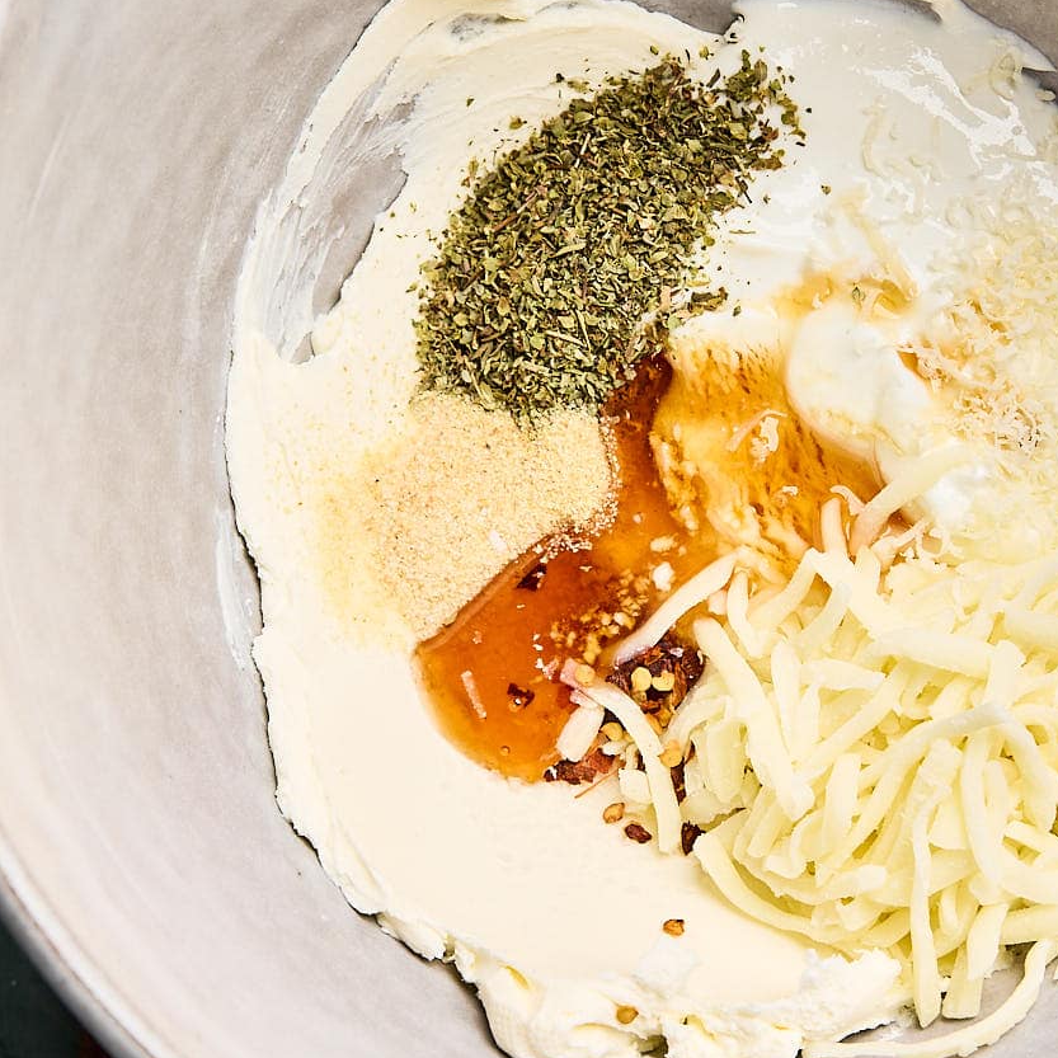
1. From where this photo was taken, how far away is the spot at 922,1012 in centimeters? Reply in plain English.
About 31.7 cm from the camera.
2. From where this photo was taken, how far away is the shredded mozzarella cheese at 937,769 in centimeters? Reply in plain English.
About 31.7 cm from the camera.
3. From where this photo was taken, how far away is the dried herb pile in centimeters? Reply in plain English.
About 33.7 cm from the camera.
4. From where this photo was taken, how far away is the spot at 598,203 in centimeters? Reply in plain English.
About 33.6 cm from the camera.
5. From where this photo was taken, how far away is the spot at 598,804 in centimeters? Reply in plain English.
About 33.7 cm from the camera.
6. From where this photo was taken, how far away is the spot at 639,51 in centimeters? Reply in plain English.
About 33.7 cm from the camera.
